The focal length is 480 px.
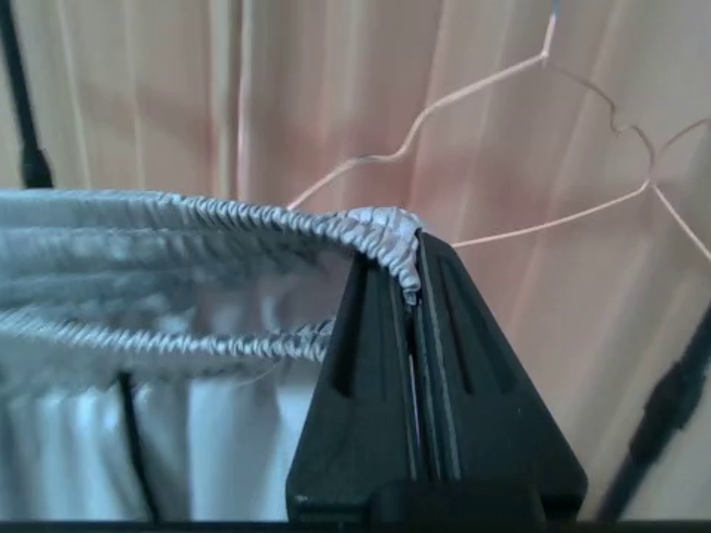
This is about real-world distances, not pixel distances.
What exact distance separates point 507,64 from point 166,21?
0.489 metres

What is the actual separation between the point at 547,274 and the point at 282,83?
0.462m

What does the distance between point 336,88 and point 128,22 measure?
36.8 cm

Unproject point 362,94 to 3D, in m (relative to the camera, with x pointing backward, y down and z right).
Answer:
(-0.647, -0.235, 0.010)

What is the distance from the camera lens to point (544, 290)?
0.662 meters

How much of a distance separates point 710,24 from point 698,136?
0.375 feet

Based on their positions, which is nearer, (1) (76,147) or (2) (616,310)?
(2) (616,310)

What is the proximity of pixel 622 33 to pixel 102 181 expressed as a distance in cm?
83.9

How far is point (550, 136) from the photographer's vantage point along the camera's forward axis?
57.3cm

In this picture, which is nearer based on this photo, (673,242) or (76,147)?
(673,242)

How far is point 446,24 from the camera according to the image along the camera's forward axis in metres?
0.559

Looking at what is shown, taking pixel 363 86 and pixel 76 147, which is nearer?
pixel 363 86

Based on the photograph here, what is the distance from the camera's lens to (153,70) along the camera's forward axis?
0.771 m

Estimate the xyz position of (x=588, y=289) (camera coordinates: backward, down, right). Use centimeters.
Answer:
(-63.2, 3.1, 31.6)

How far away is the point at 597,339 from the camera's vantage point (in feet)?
2.165

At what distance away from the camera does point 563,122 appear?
560 mm

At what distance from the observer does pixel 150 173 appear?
0.867 m

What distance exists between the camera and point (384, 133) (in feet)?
2.155

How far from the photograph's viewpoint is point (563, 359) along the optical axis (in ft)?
2.265

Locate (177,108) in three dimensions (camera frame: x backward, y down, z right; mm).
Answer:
(-743, -244, -275)

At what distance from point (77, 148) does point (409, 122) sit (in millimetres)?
619
